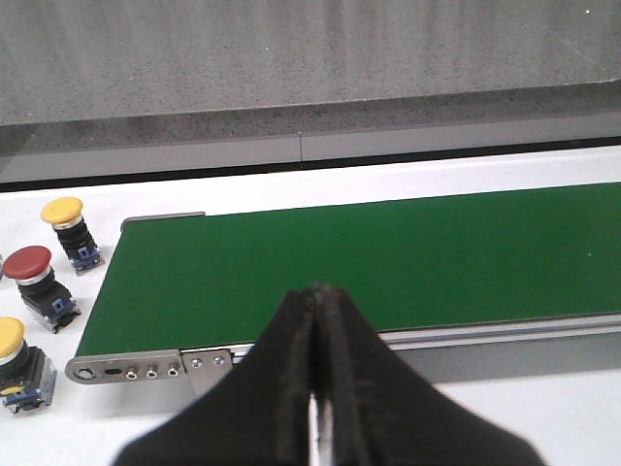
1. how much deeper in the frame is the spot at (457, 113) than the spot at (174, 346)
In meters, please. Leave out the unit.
0.247
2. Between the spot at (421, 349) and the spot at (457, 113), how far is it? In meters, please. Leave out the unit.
0.335
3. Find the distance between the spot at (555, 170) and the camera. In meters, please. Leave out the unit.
0.595
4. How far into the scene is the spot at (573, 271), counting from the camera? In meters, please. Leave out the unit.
0.371
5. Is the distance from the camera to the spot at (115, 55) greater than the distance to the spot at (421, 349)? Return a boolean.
true
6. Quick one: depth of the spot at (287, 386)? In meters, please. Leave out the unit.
0.075
